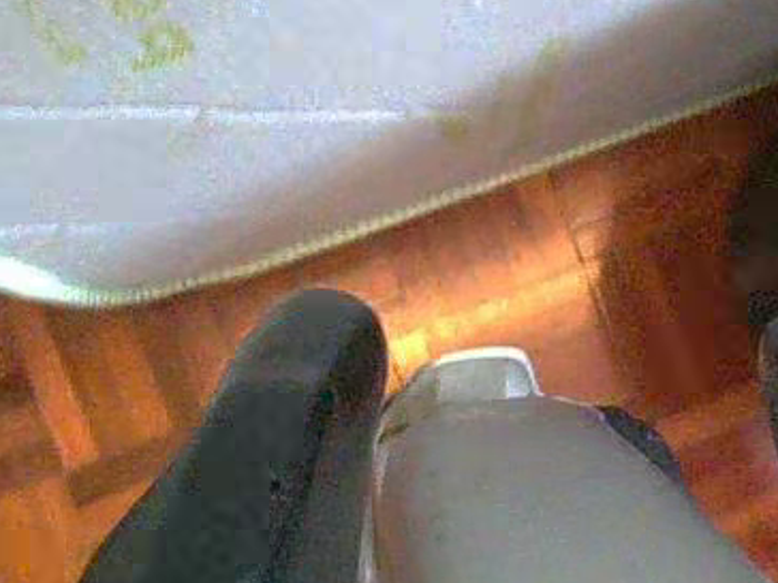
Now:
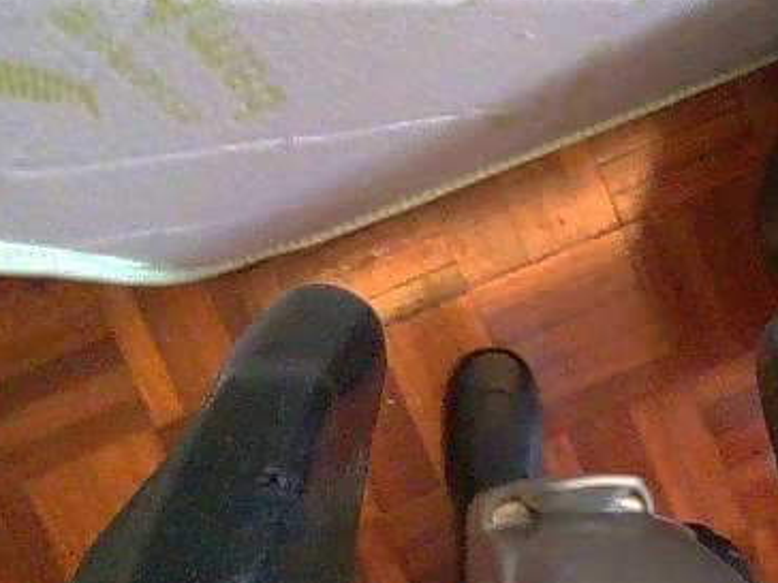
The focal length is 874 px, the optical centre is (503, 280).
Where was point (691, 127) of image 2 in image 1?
[652, 164]
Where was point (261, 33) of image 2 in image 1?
out of view
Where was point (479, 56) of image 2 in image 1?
[420, 24]
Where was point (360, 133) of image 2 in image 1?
[289, 119]
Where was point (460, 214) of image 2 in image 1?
[410, 248]
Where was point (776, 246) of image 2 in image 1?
[743, 286]
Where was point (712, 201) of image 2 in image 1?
[676, 240]
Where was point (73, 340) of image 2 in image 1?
out of view
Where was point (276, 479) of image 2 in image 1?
on the gripper
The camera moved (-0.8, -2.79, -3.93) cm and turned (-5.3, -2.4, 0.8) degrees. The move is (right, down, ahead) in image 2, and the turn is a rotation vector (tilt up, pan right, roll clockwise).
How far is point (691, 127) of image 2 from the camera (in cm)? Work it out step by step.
Match in image 1: (652, 164)
Lens distortion: small
Corrected for the turn = (652, 164) rotated by (5.3, 2.4, -0.8) degrees = (691, 77)
Shift in y = 77 - 127 = -50 px
Pixels from centre = 77 - 280 = -203 px
Depth = (focal length × move down - pixels from centre × move ahead) / shift = (874 × (-2.79) - (-203) × (-3.93)) / (-50) = (-2438.46 - 797.79) / (-50) = -3236.25 / (-50) = 64.7 cm
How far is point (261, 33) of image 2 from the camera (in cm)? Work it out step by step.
Match in image 1: out of view, so can't triangulate
Estimated depth ≈ 22.1 cm
